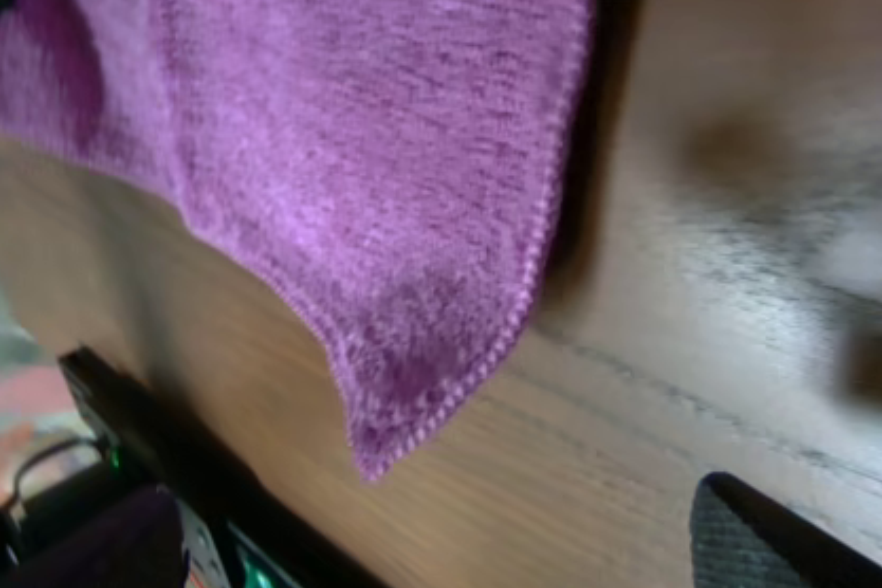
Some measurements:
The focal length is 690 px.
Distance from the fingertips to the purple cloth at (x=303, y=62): 11.7 cm.
